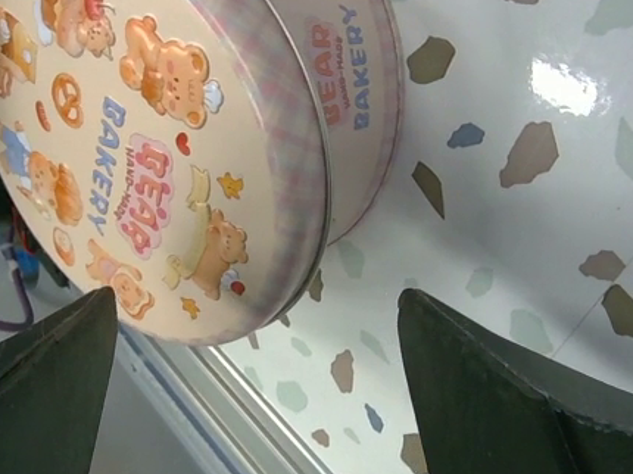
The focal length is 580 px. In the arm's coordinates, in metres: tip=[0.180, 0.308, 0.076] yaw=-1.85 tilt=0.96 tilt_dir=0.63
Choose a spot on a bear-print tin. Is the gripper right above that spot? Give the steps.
Bear-print tin: pixel (189, 99)
Where the gripper would land: (273, 297)
Offset right in the image ≈ -0.015 m
Offset up in the image ≈ 0.051 m
Image right, in the arm's axes = (cos(yaw), sin(yaw)) = (cos(-1.85), sin(-1.85)) = (-0.276, -0.961)
Image up, in the arm's axes = (-sin(yaw), cos(yaw)) = (0.961, -0.276)
Move = offset right × image right + offset up × image up = -0.015 × (-0.276, -0.961) + 0.051 × (0.961, -0.276) = (0.053, 0.000) m
Goal = tip + move = (0.180, 0.308) + (0.053, 0.000) = (0.233, 0.308) m
Distance to move = √(0.053² + 0.000²) = 0.053 m
Lined up (within 0.02 m)? 0.053 ≥ 0.02, so no
